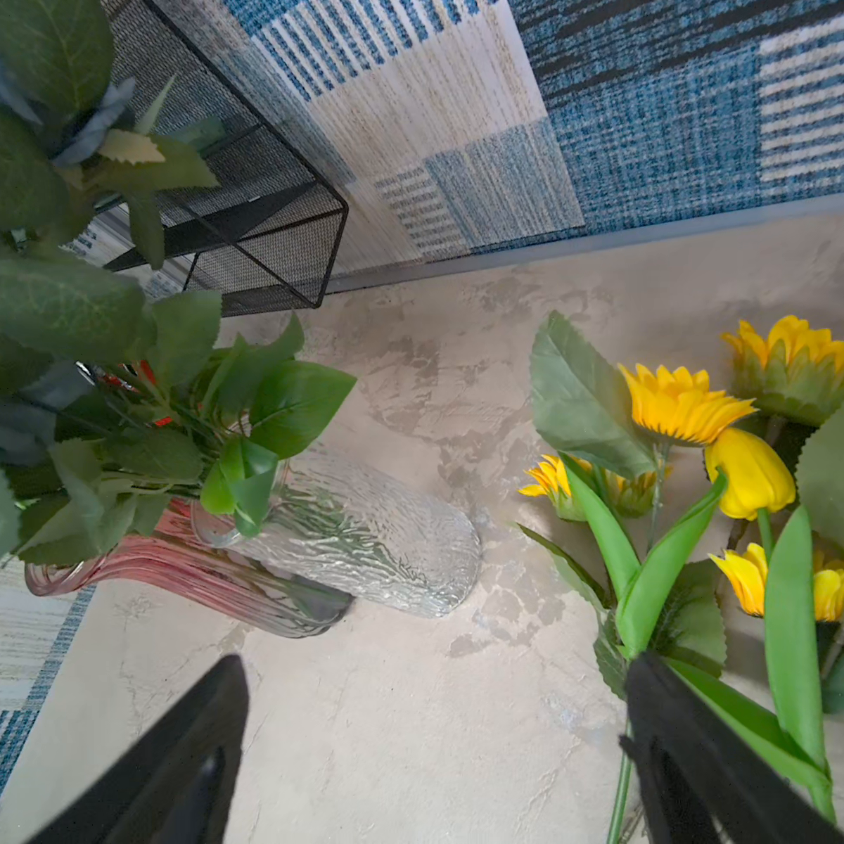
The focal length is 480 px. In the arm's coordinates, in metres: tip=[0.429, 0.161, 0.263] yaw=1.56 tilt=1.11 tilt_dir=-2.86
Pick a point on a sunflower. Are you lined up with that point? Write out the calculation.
Sunflower: pixel (798, 371)
Where the gripper would land if lowered vertically: (656, 725)
Gap right in the picture ≈ 0.118 m
Gap up in the picture ≈ 0.151 m
Picture right, in the arm's axes = (cos(yaw), sin(yaw)) = (cos(1.56), sin(1.56)) = (0.011, 1.000)
Picture up, in the arm's axes = (-sin(yaw), cos(yaw)) = (-1.000, 0.011)
Move = gap right × picture right + gap up × picture up = 0.118 × (0.011, 1.000) + 0.151 × (-1.000, 0.011) = (-0.150, 0.120) m
Goal = tip + move = (0.429, 0.161) + (-0.150, 0.120) = (0.279, 0.281) m
Length of the move = √((-0.150)² + 0.120²) = 0.192 m
Lined up (within 0.02 m)? 0.192 ≥ 0.02, so no
